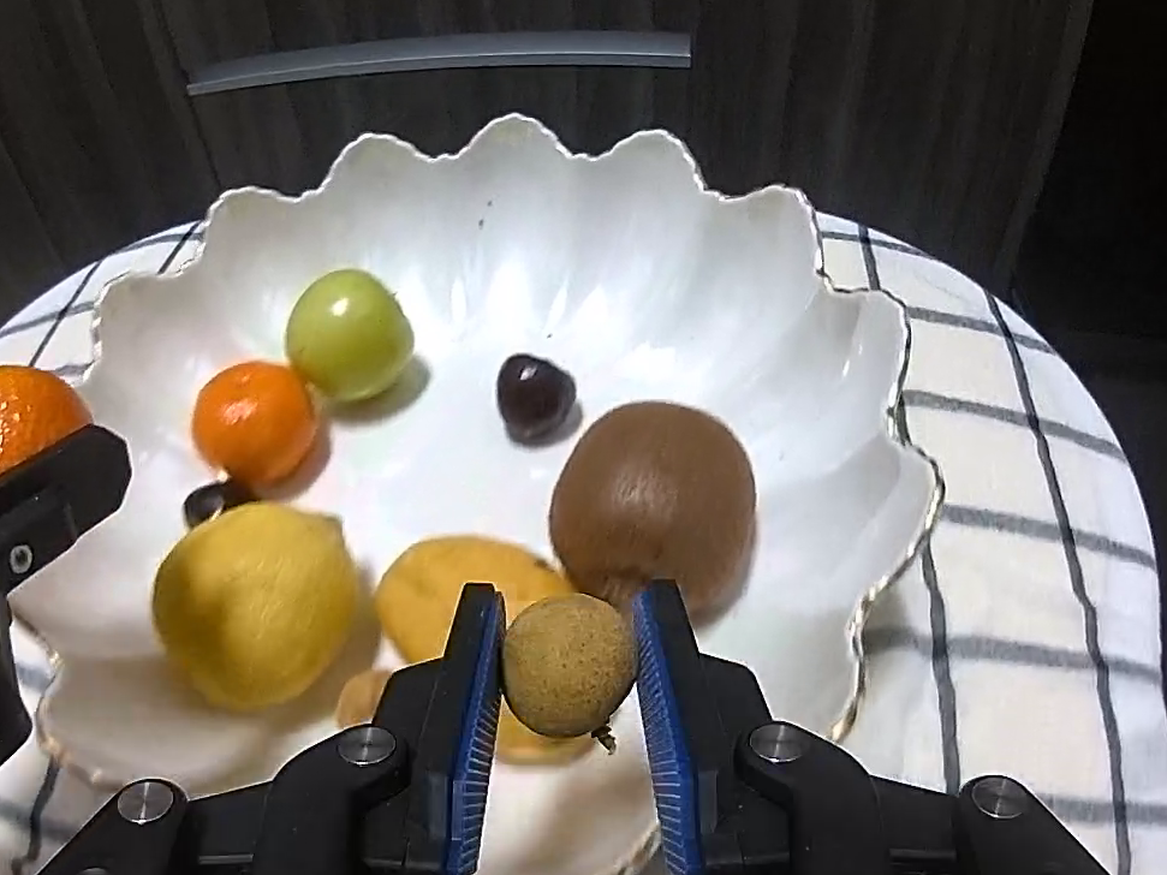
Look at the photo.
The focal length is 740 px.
To push the green plum off the nearer of the photo's left and right edges, which side of it do I poke, right or left? right
Which half of the frame is the better place to drop a tool that must not touch the green plum, right or left? right
